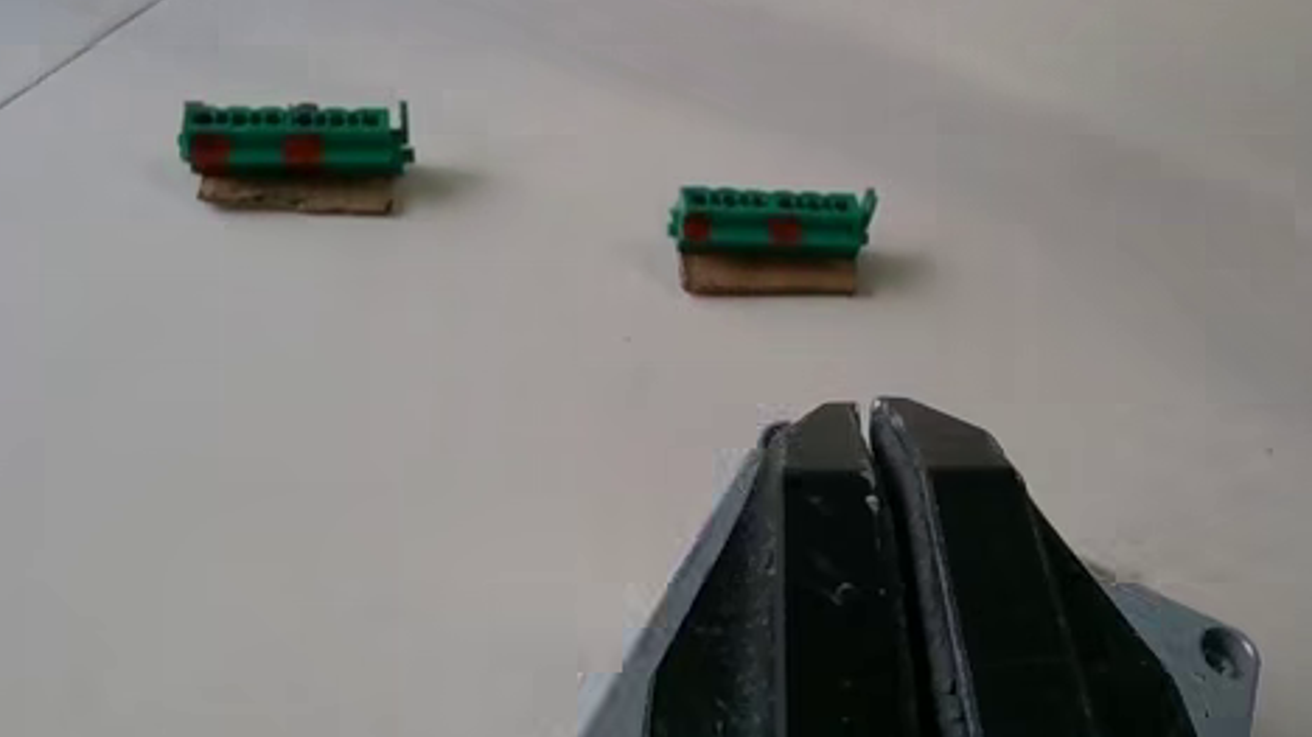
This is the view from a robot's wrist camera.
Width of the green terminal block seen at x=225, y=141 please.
Somewhere near 15 mm.
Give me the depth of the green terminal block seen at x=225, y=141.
Somewhere near 236 mm.
